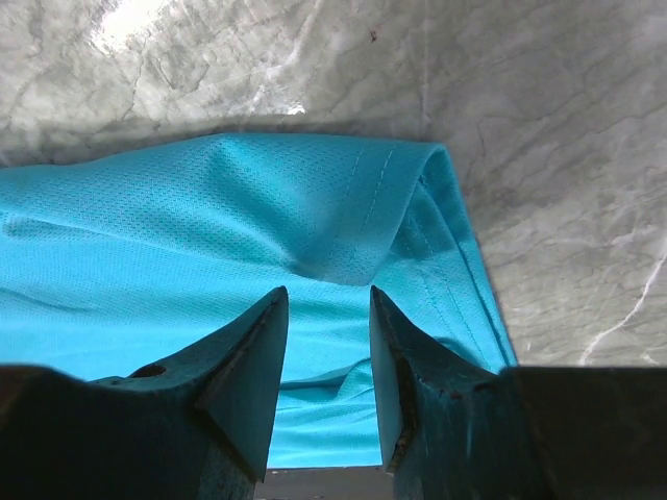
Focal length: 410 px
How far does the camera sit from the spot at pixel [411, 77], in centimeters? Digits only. 11
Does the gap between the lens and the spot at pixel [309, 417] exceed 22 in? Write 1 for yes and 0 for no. 0
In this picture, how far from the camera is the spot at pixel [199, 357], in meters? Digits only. 0.09
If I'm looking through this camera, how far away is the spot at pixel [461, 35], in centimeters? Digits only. 10
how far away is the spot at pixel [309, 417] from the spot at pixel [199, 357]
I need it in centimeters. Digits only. 18
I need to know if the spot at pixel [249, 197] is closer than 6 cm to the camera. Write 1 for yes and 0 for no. 0
